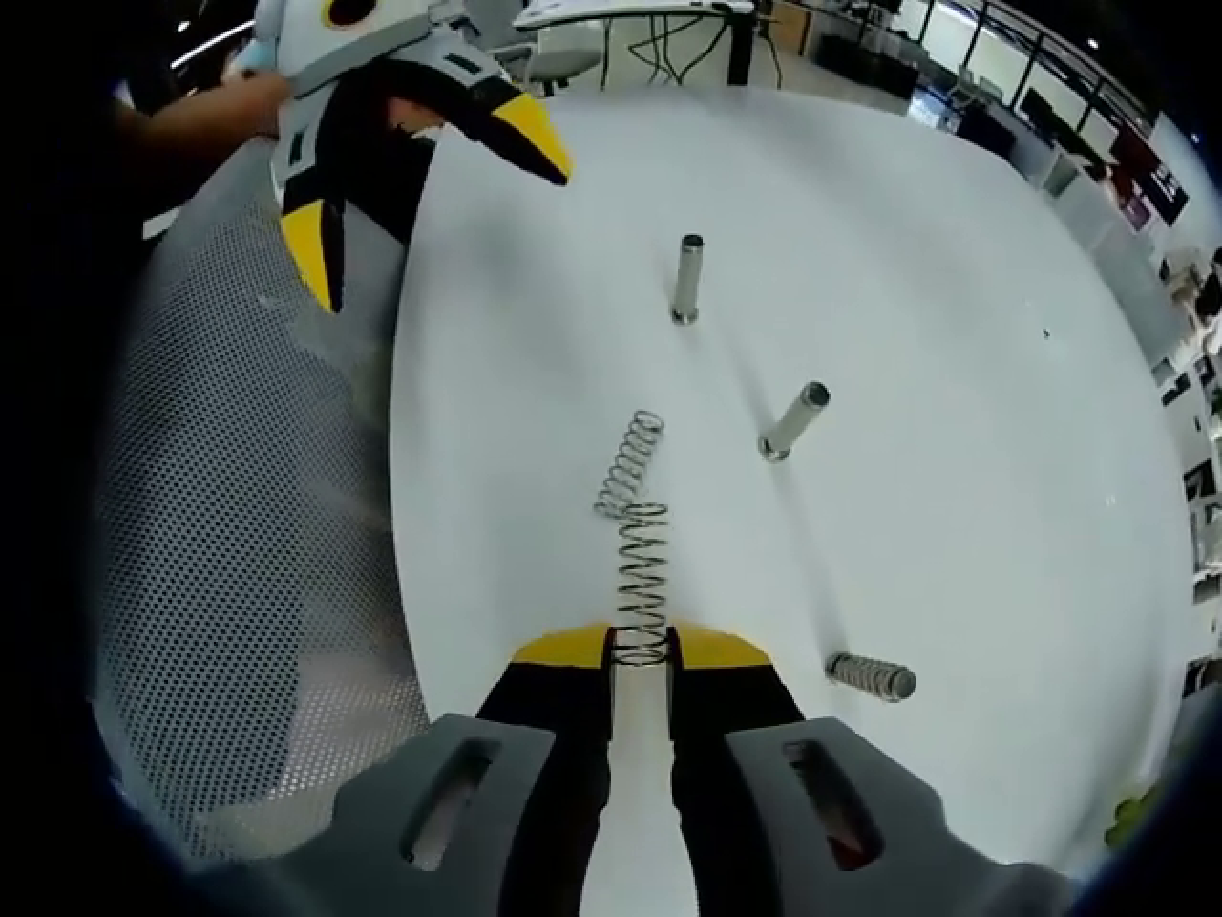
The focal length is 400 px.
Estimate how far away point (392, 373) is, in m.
0.224
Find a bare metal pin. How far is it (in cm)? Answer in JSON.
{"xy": [684, 310], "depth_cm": 22.1}
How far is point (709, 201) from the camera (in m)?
0.275
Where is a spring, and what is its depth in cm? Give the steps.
Pixel: (625, 476)
Endpoints: (607, 516), (654, 416)
Size in pixels = sqrt((654 - 607)**2 + (516 - 416)**2) = 110 px
Real size ~ 5.7 cm
Depth = focal length * real size / size in pixels = 400 * 5.7 / 110 = 20.7 cm
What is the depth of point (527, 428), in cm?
20.8
